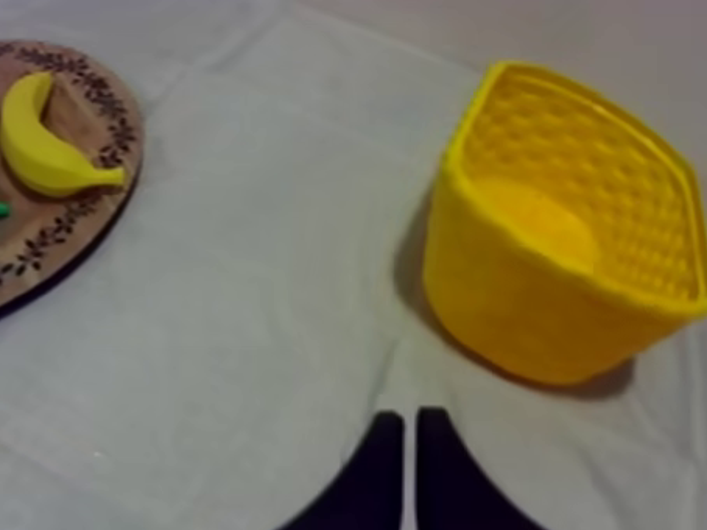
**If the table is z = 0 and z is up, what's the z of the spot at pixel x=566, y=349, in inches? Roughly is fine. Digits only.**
2

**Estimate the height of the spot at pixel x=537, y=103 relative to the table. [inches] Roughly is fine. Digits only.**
3

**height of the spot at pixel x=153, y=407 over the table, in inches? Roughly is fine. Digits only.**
0

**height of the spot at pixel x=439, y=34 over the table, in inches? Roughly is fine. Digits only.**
1

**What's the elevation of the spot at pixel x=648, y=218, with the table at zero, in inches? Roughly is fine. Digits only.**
2

